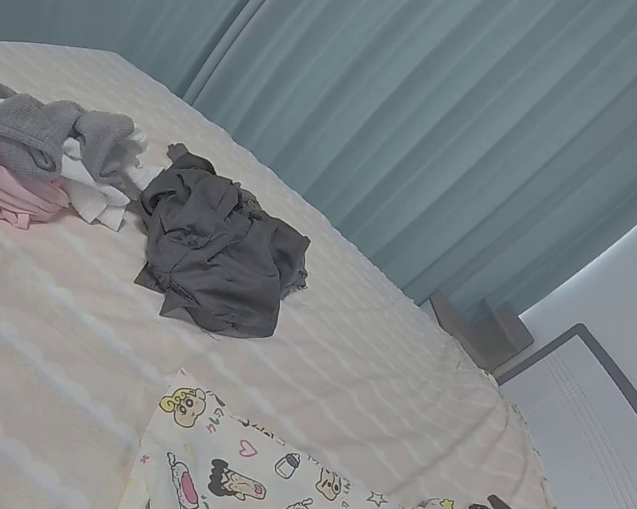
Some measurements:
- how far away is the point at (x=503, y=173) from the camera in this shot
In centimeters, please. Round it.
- 148 cm.
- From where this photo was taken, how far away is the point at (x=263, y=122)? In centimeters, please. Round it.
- 148 cm.
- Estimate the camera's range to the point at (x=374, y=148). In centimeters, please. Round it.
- 149 cm.
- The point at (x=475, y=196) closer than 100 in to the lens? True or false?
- True.
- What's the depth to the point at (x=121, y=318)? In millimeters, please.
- 356 mm.
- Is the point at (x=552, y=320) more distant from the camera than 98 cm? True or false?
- True.
